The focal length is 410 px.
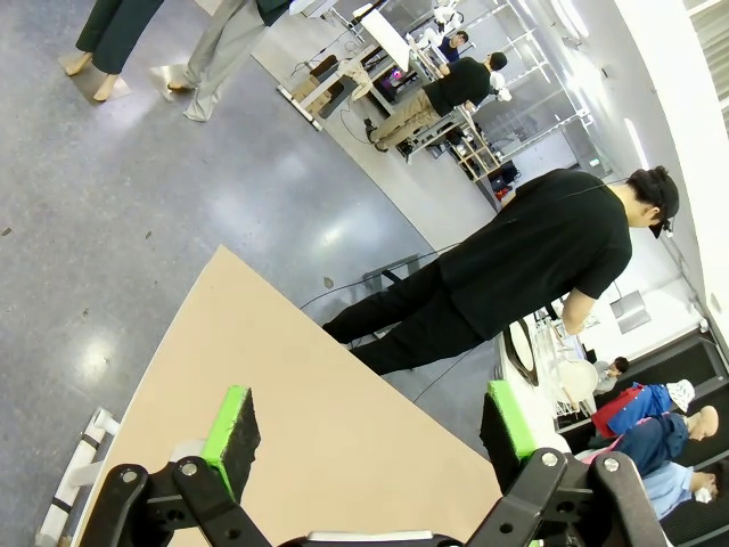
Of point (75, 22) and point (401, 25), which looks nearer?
point (75, 22)

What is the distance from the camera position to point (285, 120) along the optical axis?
2717mm

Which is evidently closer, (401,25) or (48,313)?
(48,313)

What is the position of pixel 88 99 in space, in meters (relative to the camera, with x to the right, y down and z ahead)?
(-1.234, -0.806, 1.436)

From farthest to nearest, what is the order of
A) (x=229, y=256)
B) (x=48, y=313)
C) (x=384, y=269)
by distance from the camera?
(x=384, y=269), (x=48, y=313), (x=229, y=256)

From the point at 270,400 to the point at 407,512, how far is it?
35.0cm

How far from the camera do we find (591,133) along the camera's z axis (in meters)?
5.074

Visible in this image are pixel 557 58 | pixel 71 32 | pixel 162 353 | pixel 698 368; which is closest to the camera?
pixel 162 353

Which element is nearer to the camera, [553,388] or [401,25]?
[553,388]

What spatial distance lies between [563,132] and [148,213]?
5.535 metres

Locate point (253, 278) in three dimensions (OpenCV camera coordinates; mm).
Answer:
(-177, -2, 650)

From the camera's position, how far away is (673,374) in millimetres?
3896

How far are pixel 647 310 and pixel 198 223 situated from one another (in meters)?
5.331

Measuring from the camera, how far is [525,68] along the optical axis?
15.728ft

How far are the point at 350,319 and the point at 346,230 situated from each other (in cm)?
119.1

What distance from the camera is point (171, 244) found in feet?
5.067

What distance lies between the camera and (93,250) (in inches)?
49.30

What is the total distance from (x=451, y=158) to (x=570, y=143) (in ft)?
6.139

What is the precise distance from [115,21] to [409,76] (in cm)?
348.4

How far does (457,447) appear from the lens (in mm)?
923

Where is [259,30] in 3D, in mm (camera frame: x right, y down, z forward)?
(-494, -1179, 1666)

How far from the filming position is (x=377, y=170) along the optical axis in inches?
142.58

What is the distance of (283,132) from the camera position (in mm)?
2621
